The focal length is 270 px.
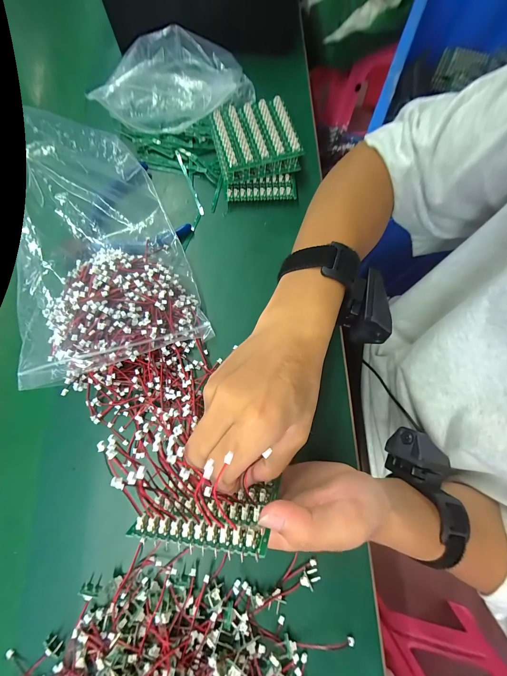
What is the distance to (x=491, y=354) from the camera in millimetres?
234

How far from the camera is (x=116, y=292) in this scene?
24.1 centimetres

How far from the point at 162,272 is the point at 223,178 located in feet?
0.444

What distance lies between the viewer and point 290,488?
20.6cm

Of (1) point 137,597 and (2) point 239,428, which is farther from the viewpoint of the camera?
(1) point 137,597

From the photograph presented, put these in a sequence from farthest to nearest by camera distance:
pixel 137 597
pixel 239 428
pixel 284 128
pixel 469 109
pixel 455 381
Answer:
pixel 284 128 > pixel 455 381 > pixel 137 597 > pixel 469 109 > pixel 239 428

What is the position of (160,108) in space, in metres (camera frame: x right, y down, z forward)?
(-0.113, -0.279, 0.330)

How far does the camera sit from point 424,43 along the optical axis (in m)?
0.567

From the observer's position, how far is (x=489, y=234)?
8.92 inches

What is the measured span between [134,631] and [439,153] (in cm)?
44.9

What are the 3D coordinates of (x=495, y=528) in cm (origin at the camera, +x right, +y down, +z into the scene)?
(21.1, 16.6, 23.7)

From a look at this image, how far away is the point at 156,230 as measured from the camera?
29.7 cm

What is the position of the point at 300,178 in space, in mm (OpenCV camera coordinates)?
(55, -187, 320)

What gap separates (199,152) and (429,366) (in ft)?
1.202

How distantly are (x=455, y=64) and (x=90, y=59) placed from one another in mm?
800

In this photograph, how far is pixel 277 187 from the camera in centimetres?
31.6

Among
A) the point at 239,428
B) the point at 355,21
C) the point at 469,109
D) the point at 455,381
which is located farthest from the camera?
the point at 355,21

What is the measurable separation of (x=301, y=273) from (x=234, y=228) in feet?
0.468

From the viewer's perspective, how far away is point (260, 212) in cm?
31.7

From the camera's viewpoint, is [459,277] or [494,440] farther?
[459,277]

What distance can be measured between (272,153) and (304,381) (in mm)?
266

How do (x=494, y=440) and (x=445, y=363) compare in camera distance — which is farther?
(x=445, y=363)

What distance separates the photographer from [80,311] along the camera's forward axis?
0.228 metres
